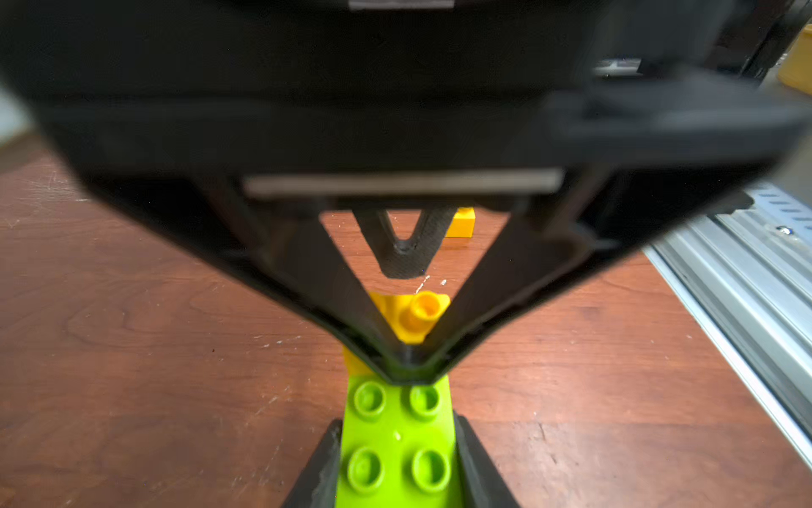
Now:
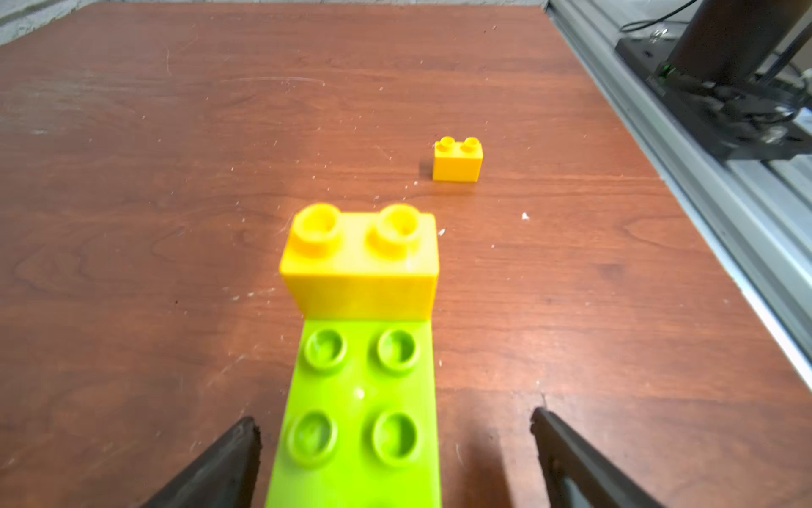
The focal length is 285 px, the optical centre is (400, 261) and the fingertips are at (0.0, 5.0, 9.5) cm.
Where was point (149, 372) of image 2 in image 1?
[191, 415]
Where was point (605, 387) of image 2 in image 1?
[593, 416]
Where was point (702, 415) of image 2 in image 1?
[677, 438]
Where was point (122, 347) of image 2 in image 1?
[165, 392]
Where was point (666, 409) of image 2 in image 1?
[646, 434]
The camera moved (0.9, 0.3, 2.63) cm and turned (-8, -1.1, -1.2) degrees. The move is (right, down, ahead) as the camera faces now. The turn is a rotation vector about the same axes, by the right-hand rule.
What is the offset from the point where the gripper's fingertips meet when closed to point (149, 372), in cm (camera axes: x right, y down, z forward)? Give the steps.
Same point in image 1: (191, 415)
Lens distortion: small
Without the rotation = (191, 415) rotated by (8, 1.1, 1.2) degrees = (209, 361)
Parallax in x = 209 - 149 = 60 px
Pixels from centre = 209 - 400 = -191 px
Depth = (focal length * move right - pixels from centre * move ahead) / parallax = (285 * 0.9 - (-191) * 2.63) / 60 = (256.5 - (-502.33)) / 60 = 758.83 / 60 = 12.6 cm
Right of the camera ≈ -11.1 cm
Down from the camera ≈ 4.6 cm
From the fingertips = (right, down, depth) - fingertips = (-11.1, 4.6, 12.6) - (0.0, 5.0, 9.5) = (-11.1, -0.4, 3.1) cm
Between the fingers? no
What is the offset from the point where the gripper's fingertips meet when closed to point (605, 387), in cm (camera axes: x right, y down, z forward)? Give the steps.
Same point in image 1: (593, 416)
Lens distortion: small
Without the rotation = (593, 416) rotated by (8, 1.1, 1.2) degrees = (586, 373)
Parallax in x = 586 - 605 = -19 px
Pixels from centre = 586 - 400 = 186 px
Depth = (focal length * move right - pixels from centre * move ahead) / parallax = (285 * 0.9 - 186 * 2.63) / (-19) = (256.5 - 489.18) / (-19) = -232.68 / (-19) = 12.2 cm
Right of the camera ≈ 8.8 cm
Down from the camera ≈ 5.1 cm
From the fingertips = (right, down, depth) - fingertips = (8.8, 5.1, 12.2) - (0.0, 5.0, 9.5) = (8.8, 0.1, 2.7) cm
Between the fingers? no
